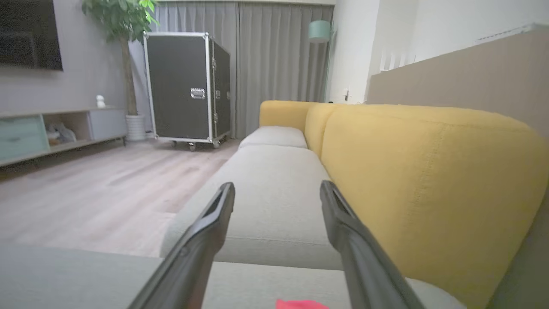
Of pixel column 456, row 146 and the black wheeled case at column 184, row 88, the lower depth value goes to pixel column 456, row 146.
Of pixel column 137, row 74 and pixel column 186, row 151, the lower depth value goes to pixel column 186, row 151.
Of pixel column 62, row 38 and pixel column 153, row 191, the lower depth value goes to pixel column 153, row 191.
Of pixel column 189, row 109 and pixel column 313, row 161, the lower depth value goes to pixel column 313, row 161.
